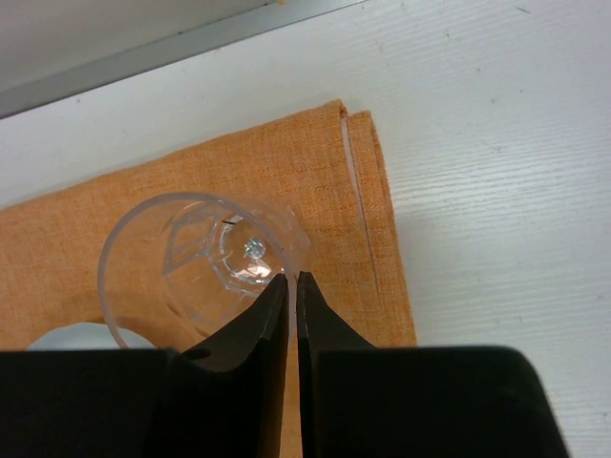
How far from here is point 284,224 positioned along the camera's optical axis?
24.2 cm

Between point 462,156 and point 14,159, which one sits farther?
point 14,159

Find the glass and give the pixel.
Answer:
(192,267)

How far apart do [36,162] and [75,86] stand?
0.246 ft

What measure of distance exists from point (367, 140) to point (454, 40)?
0.305 feet

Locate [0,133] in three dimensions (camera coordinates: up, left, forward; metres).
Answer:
(0.088, 0.273, 0.332)

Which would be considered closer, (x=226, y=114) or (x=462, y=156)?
(x=462, y=156)

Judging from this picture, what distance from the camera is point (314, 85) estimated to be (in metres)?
0.265

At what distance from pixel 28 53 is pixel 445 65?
0.305 meters

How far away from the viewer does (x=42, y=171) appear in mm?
322

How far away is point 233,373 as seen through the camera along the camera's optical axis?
4.1 cm

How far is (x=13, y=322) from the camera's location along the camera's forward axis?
0.319m

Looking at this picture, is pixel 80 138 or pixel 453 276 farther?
pixel 80 138

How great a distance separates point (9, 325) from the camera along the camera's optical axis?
1.053 ft

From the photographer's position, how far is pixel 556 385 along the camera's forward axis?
23.6 cm

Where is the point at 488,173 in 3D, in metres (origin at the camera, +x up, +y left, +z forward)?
(0.038, -0.117, 0.242)

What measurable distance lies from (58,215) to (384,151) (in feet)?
0.849

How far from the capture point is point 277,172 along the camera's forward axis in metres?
0.251
